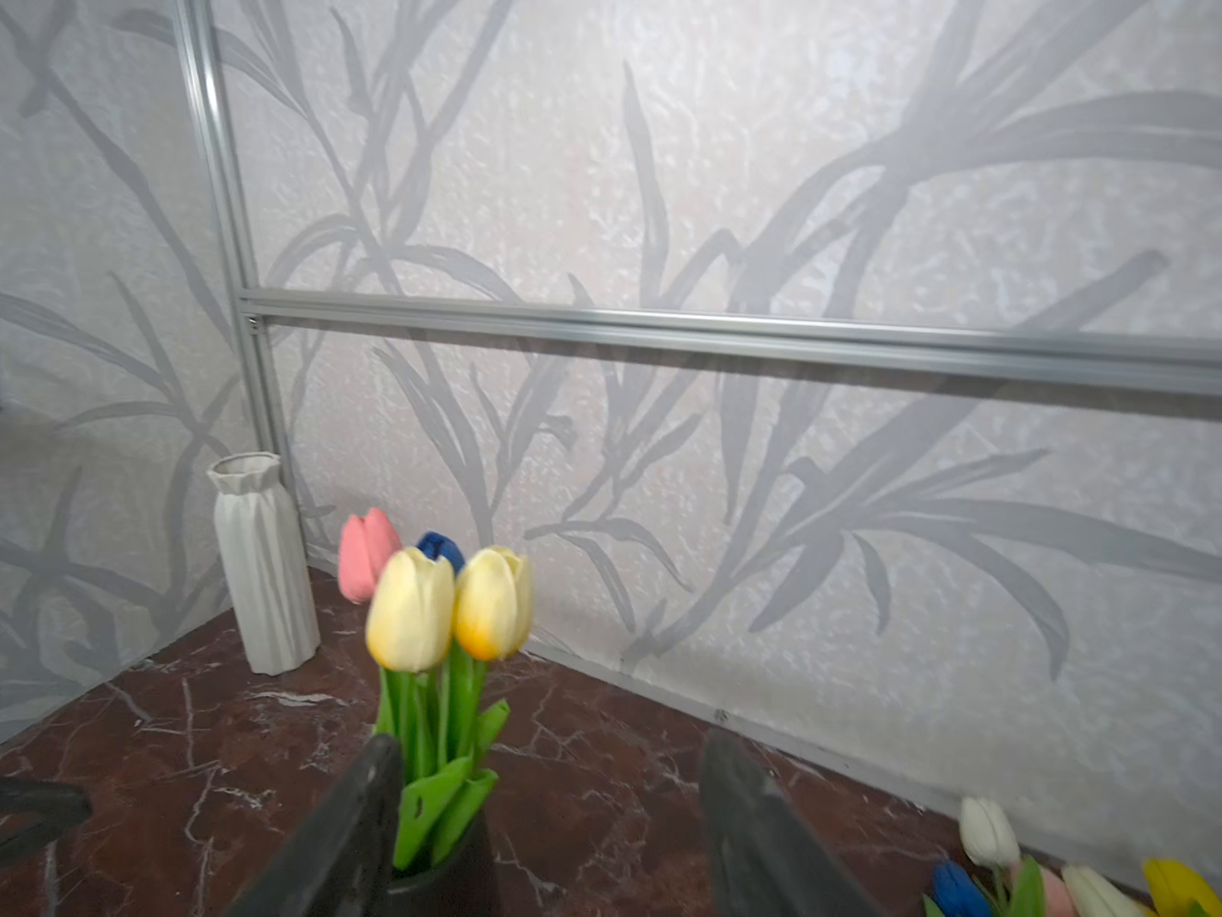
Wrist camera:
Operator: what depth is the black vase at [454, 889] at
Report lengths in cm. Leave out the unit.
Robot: 22.4
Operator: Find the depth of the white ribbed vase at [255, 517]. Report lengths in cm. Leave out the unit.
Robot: 55.6
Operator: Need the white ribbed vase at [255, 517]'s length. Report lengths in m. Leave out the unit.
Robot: 0.248
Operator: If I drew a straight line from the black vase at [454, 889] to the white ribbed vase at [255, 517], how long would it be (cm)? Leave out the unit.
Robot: 44.5
